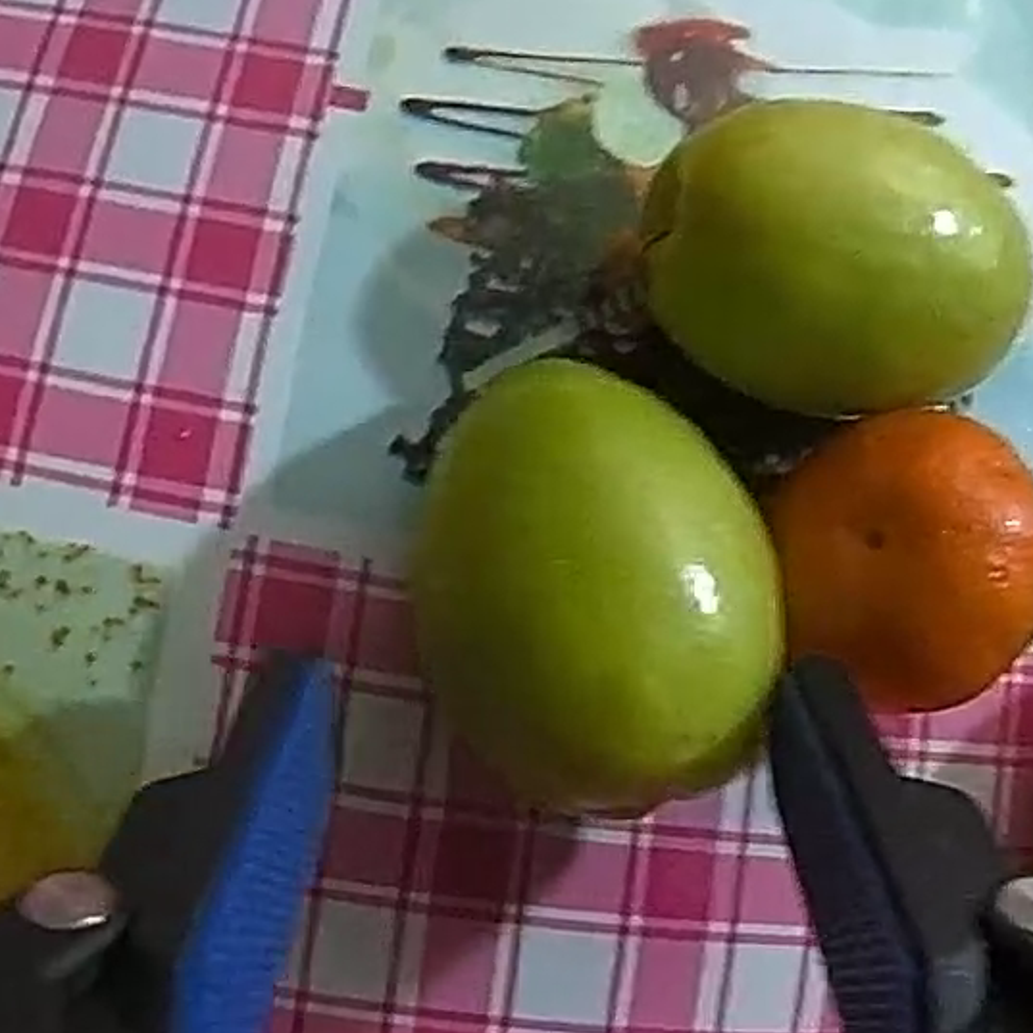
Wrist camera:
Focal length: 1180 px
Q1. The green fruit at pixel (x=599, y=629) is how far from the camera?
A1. Roughly 11.1 cm.

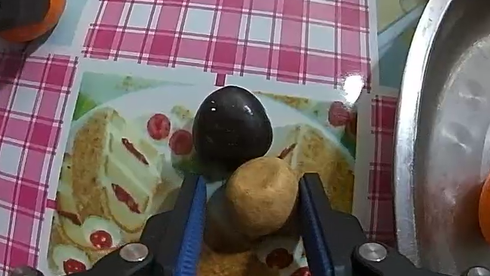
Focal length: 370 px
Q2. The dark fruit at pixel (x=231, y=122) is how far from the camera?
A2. Roughly 11.9 cm.

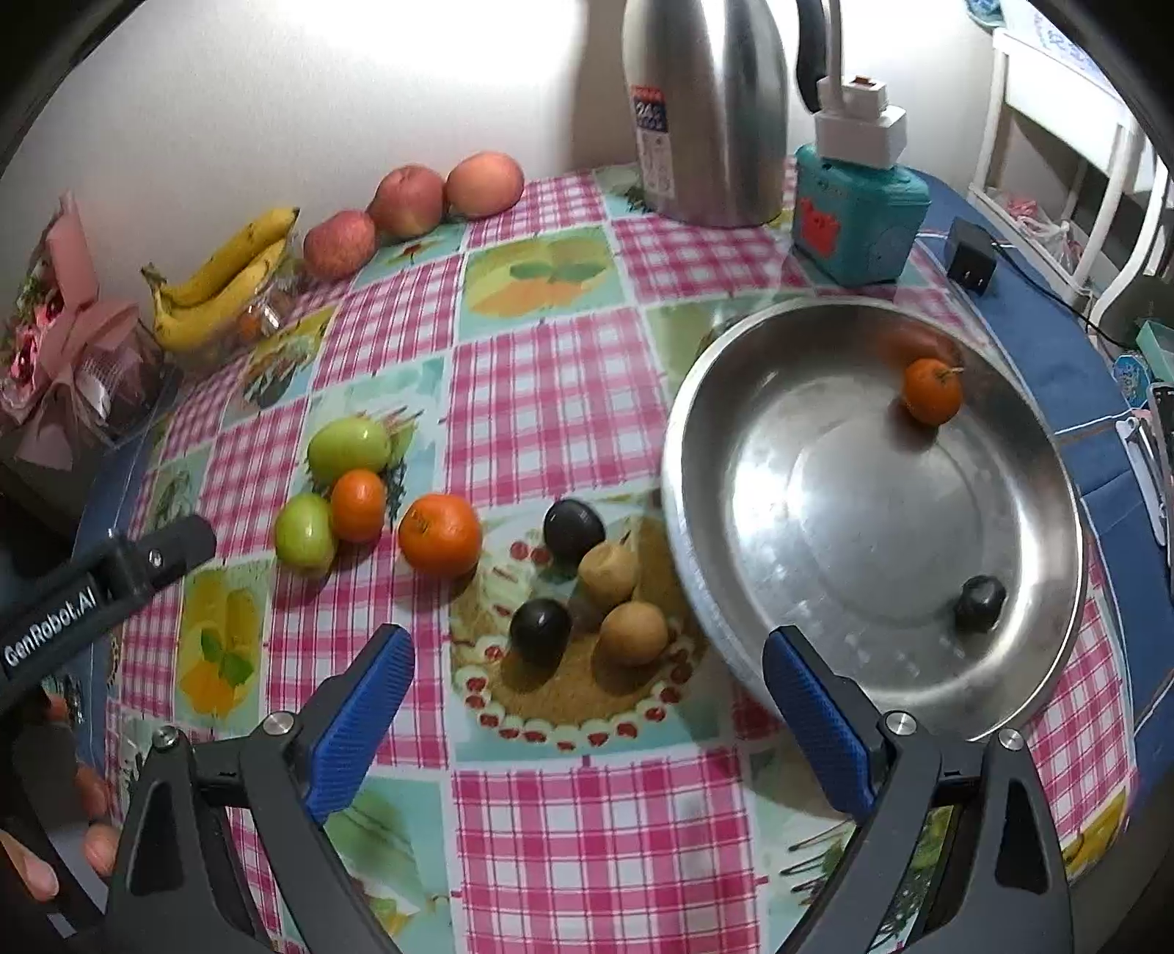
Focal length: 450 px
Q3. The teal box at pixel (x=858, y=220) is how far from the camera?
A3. Roughly 19.9 cm.

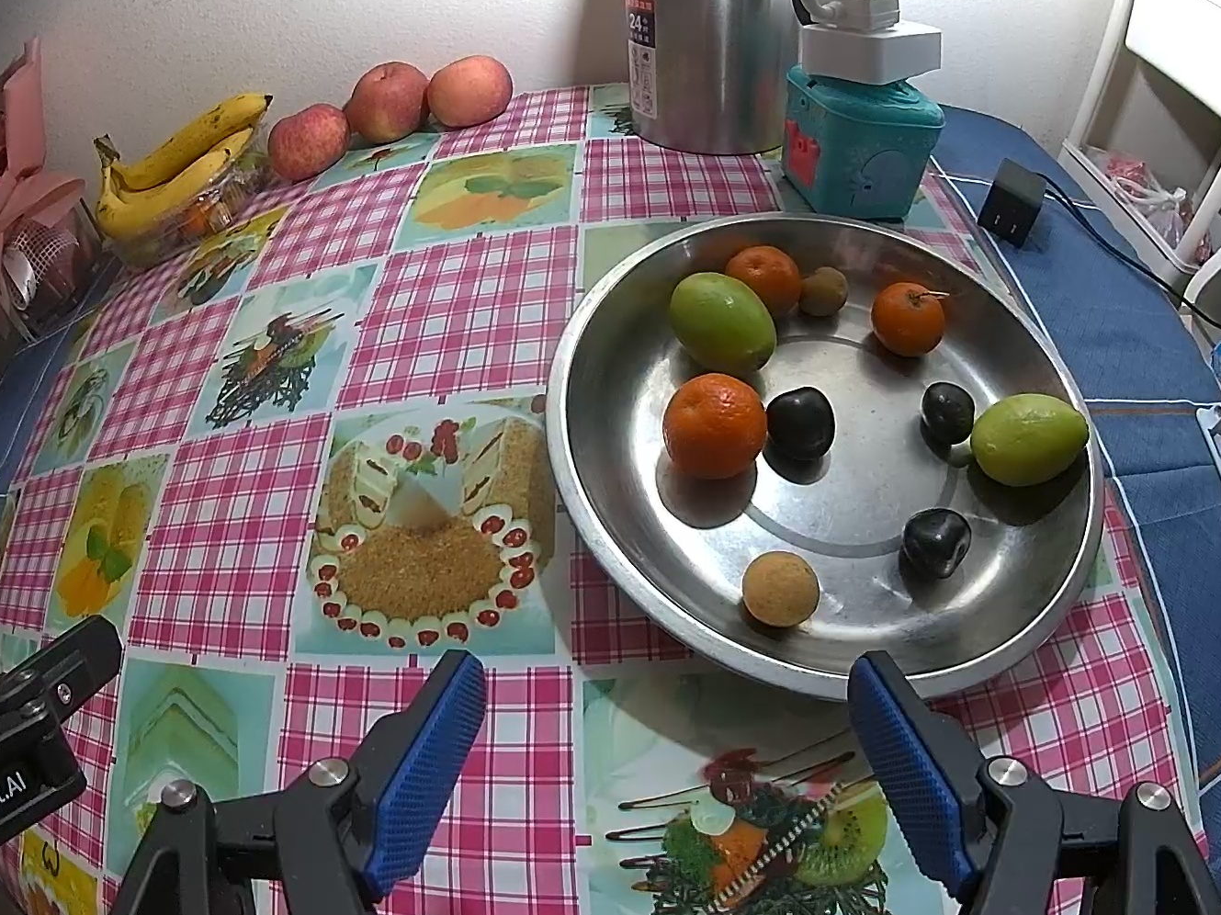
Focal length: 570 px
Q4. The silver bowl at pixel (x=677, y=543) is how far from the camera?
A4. Roughly 21.2 cm.

